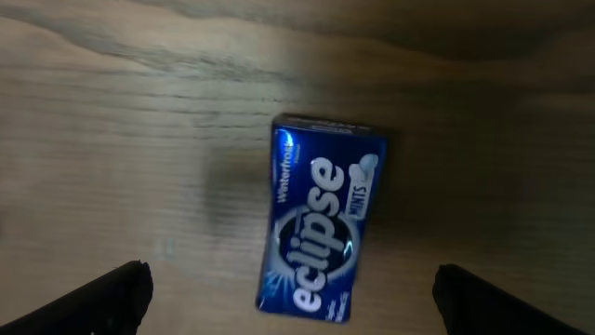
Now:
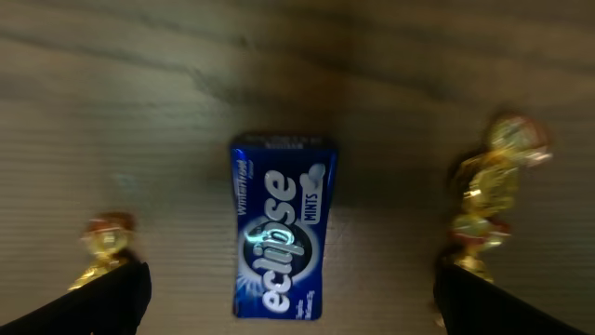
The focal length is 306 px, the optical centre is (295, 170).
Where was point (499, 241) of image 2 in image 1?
out of view
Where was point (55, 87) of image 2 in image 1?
out of view
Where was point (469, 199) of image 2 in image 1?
out of view
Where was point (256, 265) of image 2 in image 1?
moved
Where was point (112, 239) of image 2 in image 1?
out of view
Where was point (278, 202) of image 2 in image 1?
moved
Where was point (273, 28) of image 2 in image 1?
out of view
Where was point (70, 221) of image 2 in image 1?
out of view
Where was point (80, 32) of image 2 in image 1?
out of view
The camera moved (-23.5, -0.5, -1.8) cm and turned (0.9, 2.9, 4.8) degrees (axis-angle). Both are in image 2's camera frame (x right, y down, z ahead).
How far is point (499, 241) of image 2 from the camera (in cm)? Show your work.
In image 1: out of view, so can't triangulate
Depth by eye ≈ 13.1 cm
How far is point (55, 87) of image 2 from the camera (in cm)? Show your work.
In image 1: out of view, so can't triangulate
Depth by eye ≈ 12.2 cm
